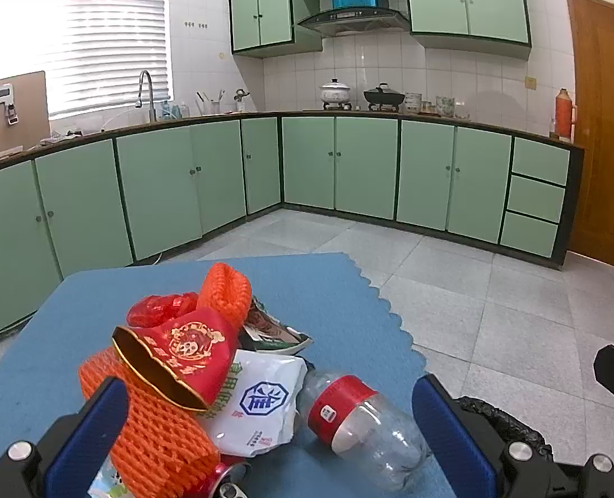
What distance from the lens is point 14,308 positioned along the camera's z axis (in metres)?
1.13

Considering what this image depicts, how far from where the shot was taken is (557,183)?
1.63 metres

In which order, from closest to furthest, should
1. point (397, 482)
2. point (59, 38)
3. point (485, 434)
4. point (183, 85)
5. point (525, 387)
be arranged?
point (485, 434) < point (397, 482) < point (525, 387) < point (59, 38) < point (183, 85)

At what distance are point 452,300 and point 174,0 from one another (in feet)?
9.16

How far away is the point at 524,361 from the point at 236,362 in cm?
122.8

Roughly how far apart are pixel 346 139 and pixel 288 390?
2.26m

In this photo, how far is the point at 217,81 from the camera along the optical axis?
8.537ft

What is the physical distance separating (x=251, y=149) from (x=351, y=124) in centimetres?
72.1

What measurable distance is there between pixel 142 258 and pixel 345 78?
7.138ft

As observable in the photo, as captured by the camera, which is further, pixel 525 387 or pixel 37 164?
pixel 37 164

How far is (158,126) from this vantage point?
5.462 feet

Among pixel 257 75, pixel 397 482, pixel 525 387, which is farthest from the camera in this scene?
pixel 257 75

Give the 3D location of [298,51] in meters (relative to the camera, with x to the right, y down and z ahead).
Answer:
(-0.031, -1.784, 2.737)

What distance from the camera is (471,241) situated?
2072 mm

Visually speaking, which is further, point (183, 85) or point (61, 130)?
point (183, 85)

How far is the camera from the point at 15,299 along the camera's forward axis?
1.14 meters

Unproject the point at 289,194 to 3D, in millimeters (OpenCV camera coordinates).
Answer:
(-137, -440, 2744)

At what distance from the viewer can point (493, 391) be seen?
37.29 inches

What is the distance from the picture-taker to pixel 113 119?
181.0 centimetres

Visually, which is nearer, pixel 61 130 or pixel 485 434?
pixel 485 434

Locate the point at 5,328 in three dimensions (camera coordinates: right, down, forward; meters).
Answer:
(-1.374, 0.328, 1.092)

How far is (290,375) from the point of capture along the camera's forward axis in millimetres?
274

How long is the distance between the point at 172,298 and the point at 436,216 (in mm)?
2051
